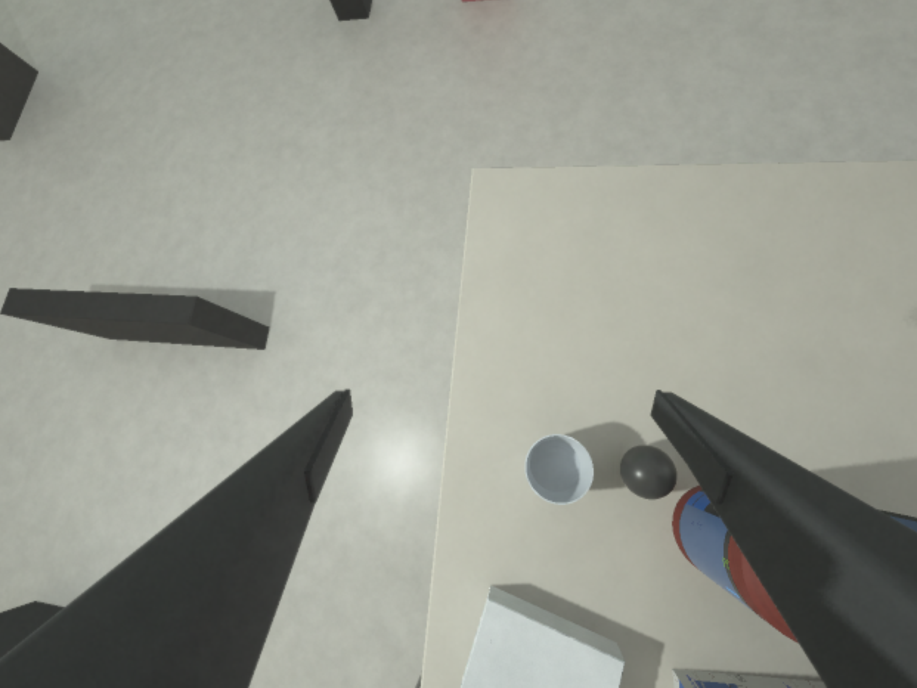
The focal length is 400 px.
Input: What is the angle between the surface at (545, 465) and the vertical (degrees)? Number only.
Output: 90
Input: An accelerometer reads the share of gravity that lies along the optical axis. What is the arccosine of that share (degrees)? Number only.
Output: 16
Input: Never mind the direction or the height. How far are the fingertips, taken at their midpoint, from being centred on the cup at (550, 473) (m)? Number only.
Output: 0.05
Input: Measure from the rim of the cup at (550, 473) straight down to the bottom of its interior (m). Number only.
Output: 0.03
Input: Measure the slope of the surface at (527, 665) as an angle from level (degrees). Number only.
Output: 0
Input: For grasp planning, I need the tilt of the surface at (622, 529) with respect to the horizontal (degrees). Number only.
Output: 0
